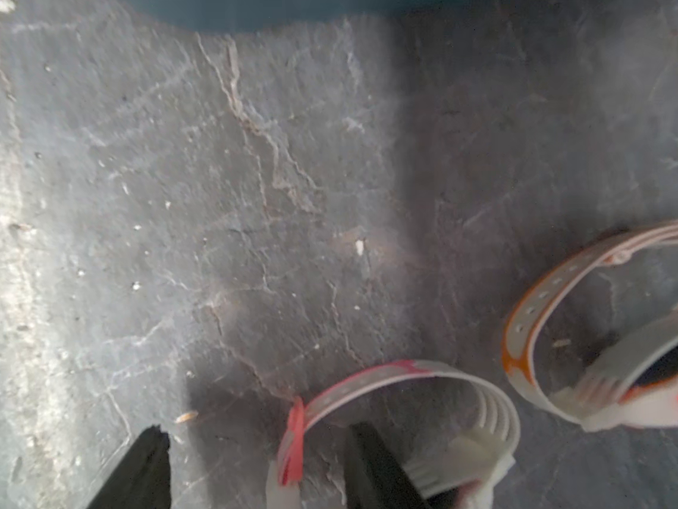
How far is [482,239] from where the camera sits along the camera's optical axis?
0.126 m

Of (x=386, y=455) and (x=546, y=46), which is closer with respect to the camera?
(x=386, y=455)

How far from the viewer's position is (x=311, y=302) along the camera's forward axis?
4.47 inches

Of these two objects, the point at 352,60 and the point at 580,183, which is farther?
the point at 580,183

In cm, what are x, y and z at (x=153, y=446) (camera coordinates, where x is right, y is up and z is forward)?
(-3.9, -3.8, 8.0)

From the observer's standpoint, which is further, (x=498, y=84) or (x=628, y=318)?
(x=628, y=318)

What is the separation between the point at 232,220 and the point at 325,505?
0.084 metres

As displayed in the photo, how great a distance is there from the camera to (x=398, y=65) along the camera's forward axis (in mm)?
110

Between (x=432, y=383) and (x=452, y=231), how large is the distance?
4.2cm

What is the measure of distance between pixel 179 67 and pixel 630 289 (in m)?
0.145

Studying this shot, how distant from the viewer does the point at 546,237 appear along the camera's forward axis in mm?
132

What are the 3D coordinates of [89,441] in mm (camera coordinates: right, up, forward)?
(-69, -48, 101)

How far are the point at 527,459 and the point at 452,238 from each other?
2.81 inches

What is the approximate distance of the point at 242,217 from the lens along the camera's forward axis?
0.104 meters

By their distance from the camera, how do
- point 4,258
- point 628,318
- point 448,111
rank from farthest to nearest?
point 628,318 > point 448,111 > point 4,258

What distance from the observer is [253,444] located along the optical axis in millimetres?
115

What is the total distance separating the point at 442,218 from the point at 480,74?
0.038m

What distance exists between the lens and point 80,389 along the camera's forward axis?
0.322 feet

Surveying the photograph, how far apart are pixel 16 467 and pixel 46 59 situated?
101 millimetres

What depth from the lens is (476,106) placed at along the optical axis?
11.9 cm

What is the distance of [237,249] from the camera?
0.105 m

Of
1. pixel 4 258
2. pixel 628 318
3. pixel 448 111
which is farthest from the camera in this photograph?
pixel 628 318

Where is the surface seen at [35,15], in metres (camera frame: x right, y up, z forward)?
(-0.073, 0.054, 0.081)
